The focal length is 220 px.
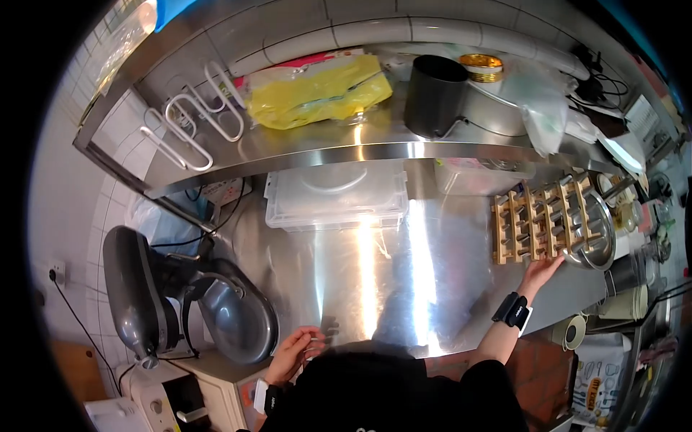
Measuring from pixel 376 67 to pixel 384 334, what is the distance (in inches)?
22.65

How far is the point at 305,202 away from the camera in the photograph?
0.562 m

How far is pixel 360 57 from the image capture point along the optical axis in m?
0.300

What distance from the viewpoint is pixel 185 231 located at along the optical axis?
52.7 cm

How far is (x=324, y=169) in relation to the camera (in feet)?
1.852

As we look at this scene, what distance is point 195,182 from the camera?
1.635ft

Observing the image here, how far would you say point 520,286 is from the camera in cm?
42.2

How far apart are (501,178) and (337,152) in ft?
1.529

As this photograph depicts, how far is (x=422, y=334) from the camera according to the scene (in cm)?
225.3

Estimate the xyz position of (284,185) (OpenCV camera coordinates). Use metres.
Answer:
(-0.221, -0.113, 0.572)

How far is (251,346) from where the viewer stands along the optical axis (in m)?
0.485

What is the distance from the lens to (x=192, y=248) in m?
0.557

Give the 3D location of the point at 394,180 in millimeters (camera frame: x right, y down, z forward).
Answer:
(67, -111, 516)

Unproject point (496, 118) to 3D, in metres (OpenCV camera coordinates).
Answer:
(0.200, -0.168, 0.268)
